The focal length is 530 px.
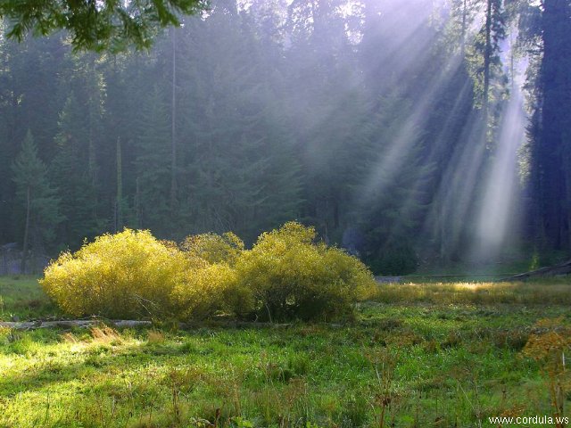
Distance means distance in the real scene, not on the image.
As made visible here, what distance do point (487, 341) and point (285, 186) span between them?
120 ft

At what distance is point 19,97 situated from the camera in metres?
60.1

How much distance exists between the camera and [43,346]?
1186 cm

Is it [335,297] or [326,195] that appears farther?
[326,195]

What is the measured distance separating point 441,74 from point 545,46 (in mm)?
8779

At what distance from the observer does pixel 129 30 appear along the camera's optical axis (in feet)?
20.7

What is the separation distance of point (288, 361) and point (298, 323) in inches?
258

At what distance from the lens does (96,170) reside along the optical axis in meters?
54.2

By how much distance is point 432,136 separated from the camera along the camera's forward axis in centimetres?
4819

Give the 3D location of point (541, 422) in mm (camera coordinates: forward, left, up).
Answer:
(5391, -2604, -2122)

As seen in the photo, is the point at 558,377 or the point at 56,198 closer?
the point at 558,377

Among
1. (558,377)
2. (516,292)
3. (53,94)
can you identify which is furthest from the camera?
(53,94)

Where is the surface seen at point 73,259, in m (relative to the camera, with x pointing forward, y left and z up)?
(18.77, 7.51, -1.63)

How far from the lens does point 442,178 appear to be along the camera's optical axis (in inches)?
1816

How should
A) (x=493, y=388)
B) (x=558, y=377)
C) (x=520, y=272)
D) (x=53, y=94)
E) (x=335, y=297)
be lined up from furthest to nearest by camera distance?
(x=53, y=94), (x=520, y=272), (x=335, y=297), (x=493, y=388), (x=558, y=377)

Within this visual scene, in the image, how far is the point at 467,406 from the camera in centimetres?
621

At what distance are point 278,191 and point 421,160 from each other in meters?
13.4

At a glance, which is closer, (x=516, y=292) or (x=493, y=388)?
(x=493, y=388)

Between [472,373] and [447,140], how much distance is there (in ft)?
137

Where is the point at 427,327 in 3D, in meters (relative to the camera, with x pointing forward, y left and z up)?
(13.86, -3.73, -2.98)

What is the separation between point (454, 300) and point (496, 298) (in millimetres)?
1571

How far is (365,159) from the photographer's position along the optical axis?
153 ft

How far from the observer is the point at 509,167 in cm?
5006
